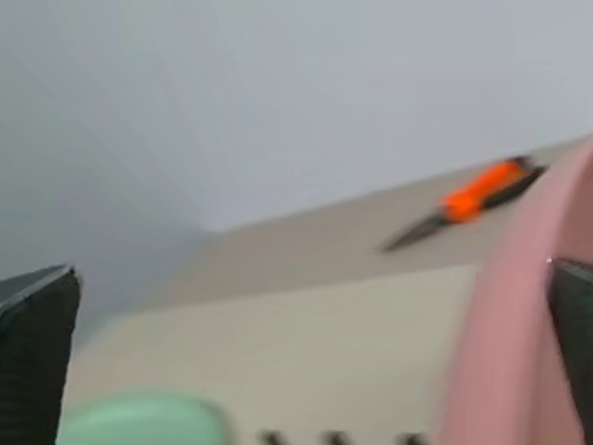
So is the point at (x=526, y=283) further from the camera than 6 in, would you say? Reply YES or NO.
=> NO
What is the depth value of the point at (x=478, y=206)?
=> Around 24.5 in
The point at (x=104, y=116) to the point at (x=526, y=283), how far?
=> Around 35.3 in
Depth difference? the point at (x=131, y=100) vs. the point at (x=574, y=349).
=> Around 31.6 in
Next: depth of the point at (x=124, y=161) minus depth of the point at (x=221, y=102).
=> Around 5.1 in
